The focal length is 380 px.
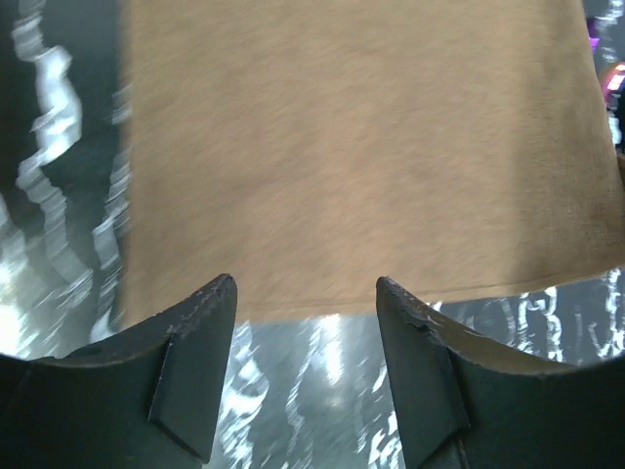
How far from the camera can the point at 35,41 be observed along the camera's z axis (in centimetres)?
18.1

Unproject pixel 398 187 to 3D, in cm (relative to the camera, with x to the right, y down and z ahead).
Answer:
(6.5, -3.9, 29.0)

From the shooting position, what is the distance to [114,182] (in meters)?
0.198

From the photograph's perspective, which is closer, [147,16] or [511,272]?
[147,16]

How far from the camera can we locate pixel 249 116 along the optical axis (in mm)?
232

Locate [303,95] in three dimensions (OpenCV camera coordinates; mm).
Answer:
(-7, -94, 250)

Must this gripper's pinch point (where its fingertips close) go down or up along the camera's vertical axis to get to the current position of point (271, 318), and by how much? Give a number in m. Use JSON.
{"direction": "down", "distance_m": 0.031}

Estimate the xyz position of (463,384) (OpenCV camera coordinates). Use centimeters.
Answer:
(2.8, 2.8, 7.2)

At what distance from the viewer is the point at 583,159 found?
0.388m

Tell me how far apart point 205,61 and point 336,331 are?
0.625ft

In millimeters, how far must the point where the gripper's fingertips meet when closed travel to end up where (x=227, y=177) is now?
107

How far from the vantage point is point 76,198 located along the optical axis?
7.47 inches

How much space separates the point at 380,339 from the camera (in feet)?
0.931

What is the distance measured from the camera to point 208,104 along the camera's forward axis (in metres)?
0.220

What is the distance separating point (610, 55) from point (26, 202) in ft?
1.921

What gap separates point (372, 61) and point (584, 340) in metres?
0.387

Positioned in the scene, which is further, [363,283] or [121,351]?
[363,283]

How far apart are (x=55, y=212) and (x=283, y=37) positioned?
0.168 meters

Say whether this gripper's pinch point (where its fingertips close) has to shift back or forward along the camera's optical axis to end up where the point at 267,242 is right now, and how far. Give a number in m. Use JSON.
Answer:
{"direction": "forward", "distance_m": 0.090}

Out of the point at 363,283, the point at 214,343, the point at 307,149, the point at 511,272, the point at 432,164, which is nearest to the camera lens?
the point at 214,343

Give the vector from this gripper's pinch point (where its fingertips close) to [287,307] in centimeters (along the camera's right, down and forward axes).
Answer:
(-1.5, 2.5, 9.7)

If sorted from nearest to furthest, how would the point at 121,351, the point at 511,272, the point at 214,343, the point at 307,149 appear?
the point at 121,351
the point at 214,343
the point at 307,149
the point at 511,272

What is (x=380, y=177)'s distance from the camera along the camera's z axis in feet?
0.922

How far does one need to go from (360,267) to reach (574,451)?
0.227 m

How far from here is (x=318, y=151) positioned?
0.839ft

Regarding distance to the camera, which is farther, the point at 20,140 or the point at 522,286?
the point at 522,286
